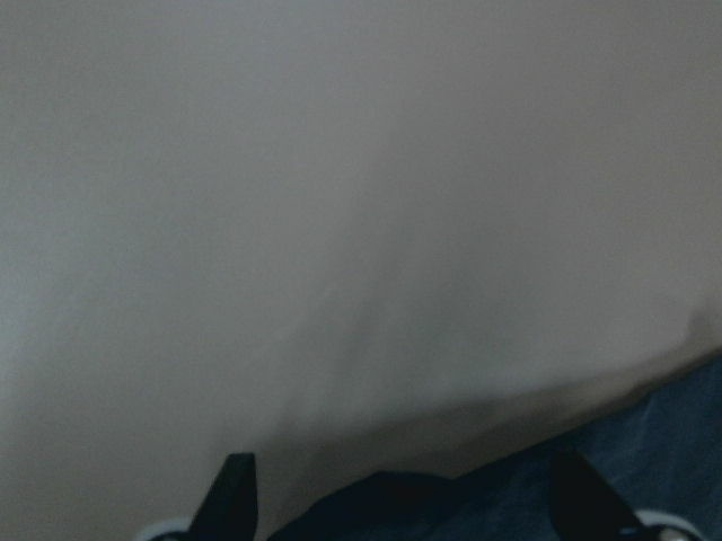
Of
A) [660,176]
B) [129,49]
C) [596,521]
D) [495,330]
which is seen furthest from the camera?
[660,176]

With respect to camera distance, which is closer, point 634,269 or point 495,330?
point 495,330

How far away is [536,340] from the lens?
0.28 metres

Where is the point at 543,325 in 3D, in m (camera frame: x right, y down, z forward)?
(0.097, 0.028, 0.281)

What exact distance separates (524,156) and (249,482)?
23.8cm

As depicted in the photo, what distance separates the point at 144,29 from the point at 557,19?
0.25m

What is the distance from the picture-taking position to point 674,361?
1.014 ft

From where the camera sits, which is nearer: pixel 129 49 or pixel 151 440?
pixel 151 440

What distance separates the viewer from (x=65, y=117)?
215 millimetres

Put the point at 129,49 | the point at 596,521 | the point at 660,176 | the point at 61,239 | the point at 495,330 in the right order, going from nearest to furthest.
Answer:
the point at 596,521, the point at 61,239, the point at 129,49, the point at 495,330, the point at 660,176

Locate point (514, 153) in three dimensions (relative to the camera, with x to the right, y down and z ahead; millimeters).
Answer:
(87, -68, 296)

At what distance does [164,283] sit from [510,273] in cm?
17.3

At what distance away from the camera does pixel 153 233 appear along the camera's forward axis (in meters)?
0.22

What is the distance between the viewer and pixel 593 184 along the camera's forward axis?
314mm

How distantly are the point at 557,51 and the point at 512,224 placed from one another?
0.13 meters

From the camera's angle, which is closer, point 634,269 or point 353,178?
point 353,178

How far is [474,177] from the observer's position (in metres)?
0.28

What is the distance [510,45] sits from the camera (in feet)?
1.03

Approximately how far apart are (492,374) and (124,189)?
0.624ft

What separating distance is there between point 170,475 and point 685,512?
258 millimetres

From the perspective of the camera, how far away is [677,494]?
27.6cm

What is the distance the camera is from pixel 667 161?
0.34m

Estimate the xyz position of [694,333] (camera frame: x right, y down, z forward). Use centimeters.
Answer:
(20.3, 3.6, 32.0)
